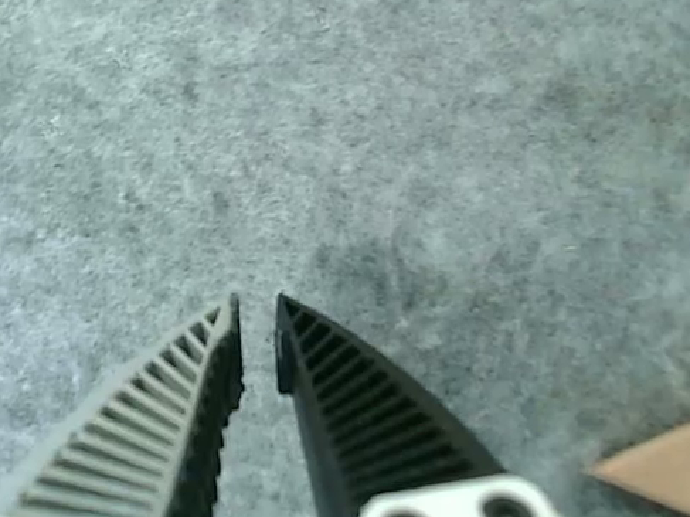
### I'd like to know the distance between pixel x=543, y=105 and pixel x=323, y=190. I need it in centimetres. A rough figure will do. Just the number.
6

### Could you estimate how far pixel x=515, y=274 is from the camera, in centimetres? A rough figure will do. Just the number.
16

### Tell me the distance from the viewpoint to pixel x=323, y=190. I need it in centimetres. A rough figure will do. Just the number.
16

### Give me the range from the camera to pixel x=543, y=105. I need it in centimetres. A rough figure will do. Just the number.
16

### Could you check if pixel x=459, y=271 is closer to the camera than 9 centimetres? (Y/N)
N

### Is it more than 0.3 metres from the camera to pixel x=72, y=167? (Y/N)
N

